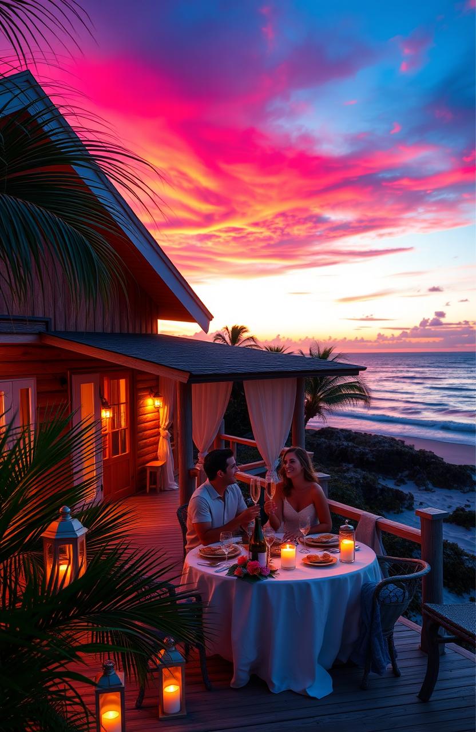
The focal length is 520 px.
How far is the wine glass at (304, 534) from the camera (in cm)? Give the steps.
Endpoints: (306, 517), (306, 551)
Actual span: about 27.6 cm
Apparent span = 551 - 517 = 34 px
Depth = focal length * actual span / apparent span = 520 * 27.6 / 34 = 422.1 cm
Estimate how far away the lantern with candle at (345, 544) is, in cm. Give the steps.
Endpoints: (346, 521), (346, 563)
Actual span: about 32.7 cm
Apparent span = 563 - 521 = 42 px
Depth = focal length * actual span / apparent span = 520 * 32.7 / 42 = 404.9 cm
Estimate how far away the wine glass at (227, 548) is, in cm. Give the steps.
Endpoints: (225, 531), (225, 562)
Actual span: about 22.9 cm
Apparent span = 562 - 531 = 31 px
Depth = focal length * actual span / apparent span = 520 * 22.9 / 31 = 384.1 cm
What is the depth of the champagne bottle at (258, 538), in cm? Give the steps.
Endpoints: (259, 517), (259, 565)
Actual span: about 35.3 cm
Apparent span = 565 - 517 = 48 px
Depth = focal length * actual span / apparent span = 520 * 35.3 / 48 = 382.4 cm
